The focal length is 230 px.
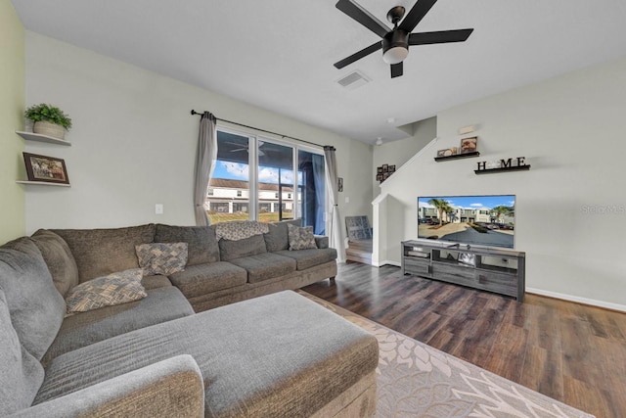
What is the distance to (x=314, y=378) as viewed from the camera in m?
0.95

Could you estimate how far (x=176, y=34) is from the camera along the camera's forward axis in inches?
83.0

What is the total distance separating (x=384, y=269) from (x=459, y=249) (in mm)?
1236

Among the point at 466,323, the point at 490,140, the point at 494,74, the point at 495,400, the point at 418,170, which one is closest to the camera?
the point at 495,400

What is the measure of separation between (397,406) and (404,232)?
129 inches

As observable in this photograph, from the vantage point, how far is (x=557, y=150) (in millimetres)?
2893

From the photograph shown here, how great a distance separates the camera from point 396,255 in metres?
4.37

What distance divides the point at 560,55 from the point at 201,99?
4.12 m

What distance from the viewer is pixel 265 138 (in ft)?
12.4

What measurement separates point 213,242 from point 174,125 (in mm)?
1516

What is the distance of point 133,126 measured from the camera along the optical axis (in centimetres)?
260

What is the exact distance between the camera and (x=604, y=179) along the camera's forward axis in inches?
103

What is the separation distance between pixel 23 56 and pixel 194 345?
296cm

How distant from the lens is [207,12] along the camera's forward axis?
1.88 m

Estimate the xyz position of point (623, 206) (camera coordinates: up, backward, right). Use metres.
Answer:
(0.03, -2.50, 3.35)

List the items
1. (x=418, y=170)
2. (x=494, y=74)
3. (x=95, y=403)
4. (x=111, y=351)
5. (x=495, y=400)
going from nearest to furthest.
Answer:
(x=95, y=403)
(x=111, y=351)
(x=495, y=400)
(x=494, y=74)
(x=418, y=170)

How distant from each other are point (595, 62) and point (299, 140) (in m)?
3.77

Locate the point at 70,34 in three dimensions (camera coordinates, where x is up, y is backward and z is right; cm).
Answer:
(160, -213, -222)

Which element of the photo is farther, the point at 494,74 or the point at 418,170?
the point at 418,170

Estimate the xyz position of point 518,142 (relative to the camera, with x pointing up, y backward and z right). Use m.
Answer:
(0.90, -3.15, 2.79)

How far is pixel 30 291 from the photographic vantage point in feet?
3.60

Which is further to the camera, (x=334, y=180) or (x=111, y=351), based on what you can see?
(x=334, y=180)

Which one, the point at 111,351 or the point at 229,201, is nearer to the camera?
the point at 111,351
